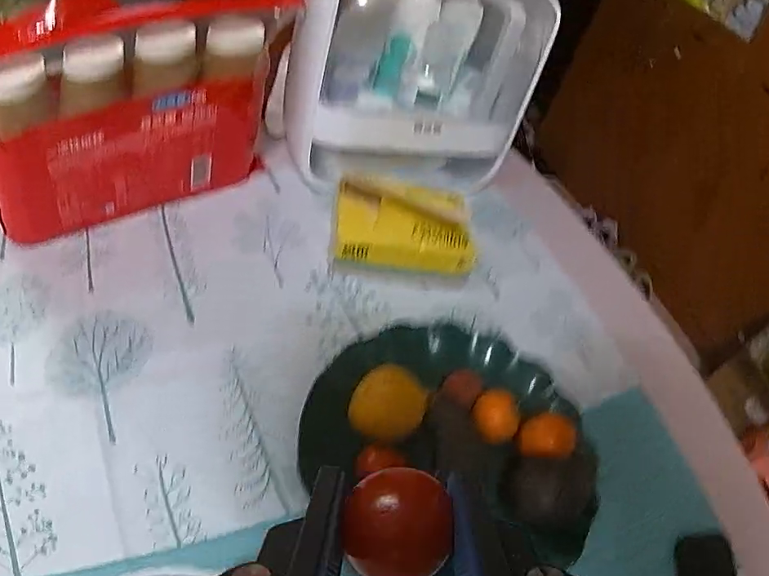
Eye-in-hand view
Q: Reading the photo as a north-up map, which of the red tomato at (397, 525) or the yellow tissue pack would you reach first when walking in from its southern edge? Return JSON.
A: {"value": "the red tomato"}
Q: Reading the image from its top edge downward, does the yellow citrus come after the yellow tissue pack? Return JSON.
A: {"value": "yes"}
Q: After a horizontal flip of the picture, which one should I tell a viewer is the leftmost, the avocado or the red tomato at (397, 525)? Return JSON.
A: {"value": "the avocado"}
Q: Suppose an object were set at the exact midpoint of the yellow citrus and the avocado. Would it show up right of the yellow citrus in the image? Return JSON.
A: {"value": "yes"}
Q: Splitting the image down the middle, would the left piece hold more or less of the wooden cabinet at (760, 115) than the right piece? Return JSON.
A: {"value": "less"}
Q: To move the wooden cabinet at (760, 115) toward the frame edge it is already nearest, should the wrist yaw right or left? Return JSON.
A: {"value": "left"}
